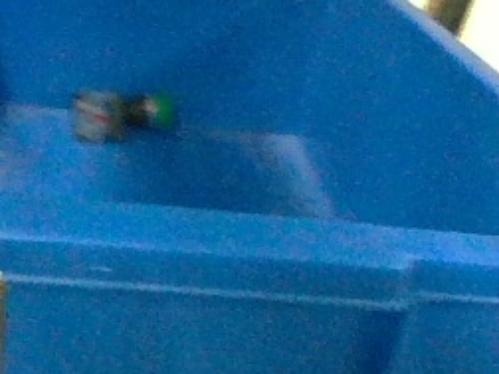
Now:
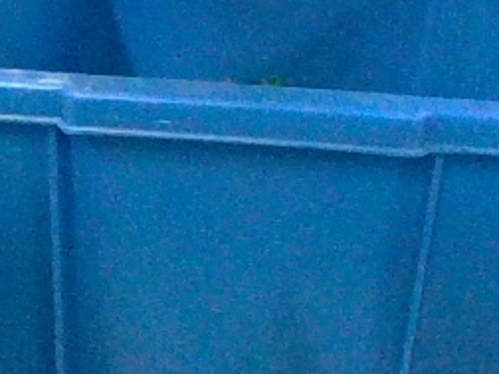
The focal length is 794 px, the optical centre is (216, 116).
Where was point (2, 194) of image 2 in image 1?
out of view
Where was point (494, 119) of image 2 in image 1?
[483, 266]
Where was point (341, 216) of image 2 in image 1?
[296, 361]
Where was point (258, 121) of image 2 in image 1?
[218, 272]
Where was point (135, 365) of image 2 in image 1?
out of view
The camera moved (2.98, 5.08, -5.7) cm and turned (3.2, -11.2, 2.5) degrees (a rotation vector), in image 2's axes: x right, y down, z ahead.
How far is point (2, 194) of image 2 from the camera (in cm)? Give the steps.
Match in image 1: out of view, so can't triangulate
Estimated depth ≈ 29.5 cm
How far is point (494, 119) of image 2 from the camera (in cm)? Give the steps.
Match in image 1: (483, 266)
Lens distortion: small
Corrected for the turn = (483, 266) rotated by (-3.2, 11.2, -2.5) degrees = (684, 312)
Parallax in y = 312 − 119 = 193 px
Pixels from centre = 312 − 116 = 196 px
Depth = (focal length × move down − pixels from centre × move ahead) / parallax = (794 × 5.08 − 196 × (-5.7)) / 193 = (4033.52 − (-1117.2)) / 193 = 5150.72 / 193 = 26.7 cm
